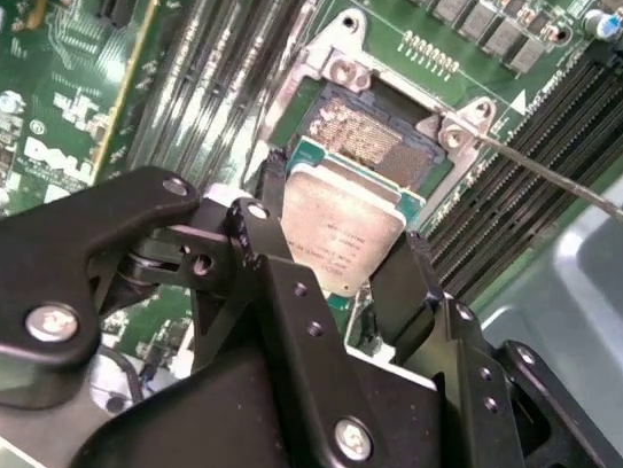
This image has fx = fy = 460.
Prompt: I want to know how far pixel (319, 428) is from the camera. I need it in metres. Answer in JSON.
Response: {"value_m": 0.061}

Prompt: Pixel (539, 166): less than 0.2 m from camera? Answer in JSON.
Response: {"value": true}

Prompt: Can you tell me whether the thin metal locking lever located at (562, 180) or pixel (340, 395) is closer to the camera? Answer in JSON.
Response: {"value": "pixel (340, 395)"}

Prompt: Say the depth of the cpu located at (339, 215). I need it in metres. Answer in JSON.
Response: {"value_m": 0.144}

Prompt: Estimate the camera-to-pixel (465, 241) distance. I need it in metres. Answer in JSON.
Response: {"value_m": 0.189}

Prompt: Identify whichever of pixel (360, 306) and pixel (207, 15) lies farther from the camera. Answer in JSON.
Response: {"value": "pixel (360, 306)"}

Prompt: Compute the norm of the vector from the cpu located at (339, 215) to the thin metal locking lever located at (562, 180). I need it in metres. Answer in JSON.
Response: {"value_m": 0.063}

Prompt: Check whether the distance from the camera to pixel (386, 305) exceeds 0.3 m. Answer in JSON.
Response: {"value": false}

